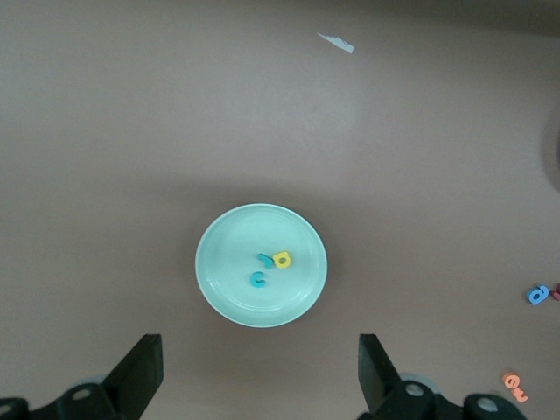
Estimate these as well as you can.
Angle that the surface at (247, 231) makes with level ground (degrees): 2 degrees
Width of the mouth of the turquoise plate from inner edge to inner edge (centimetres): 18.6 cm
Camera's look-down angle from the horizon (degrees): 79 degrees
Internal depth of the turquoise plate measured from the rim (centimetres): 1.9 cm
